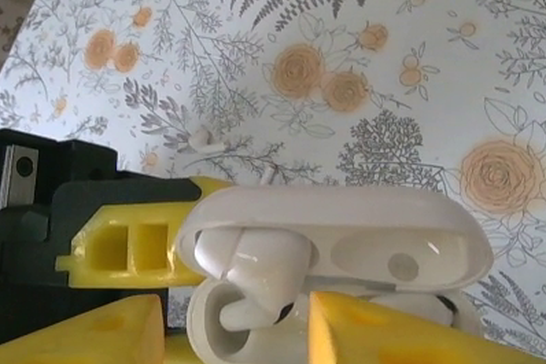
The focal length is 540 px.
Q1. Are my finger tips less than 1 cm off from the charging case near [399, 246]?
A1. nope

